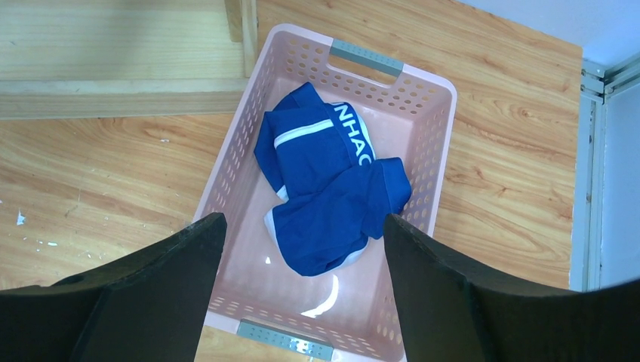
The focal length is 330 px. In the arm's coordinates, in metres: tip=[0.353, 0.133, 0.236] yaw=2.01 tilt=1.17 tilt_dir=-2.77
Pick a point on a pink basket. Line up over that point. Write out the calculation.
Pink basket: at (330, 311)
Where the gripper would land: (284, 253)
Gap right in the picture ≈ 0.052 m
Gap up in the picture ≈ -0.058 m
Picture right, in the arm's axes = (cos(yaw), sin(yaw)) = (cos(2.01), sin(2.01)) = (-0.425, 0.905)
Picture up, in the arm's axes = (-sin(yaw), cos(yaw)) = (-0.905, -0.425)
Move = gap right × picture right + gap up × picture up = 0.052 × (-0.425, 0.905) + (-0.058) × (-0.905, -0.425) = (0.030, 0.072) m
New position = tip + move = (0.353, 0.133) + (0.030, 0.072) = (0.383, 0.205) m
Distance to move = √(0.030² + 0.072²) = 0.078 m
Lined up before the move (within 0.02 m)? 0.078 ≥ 0.02, so no
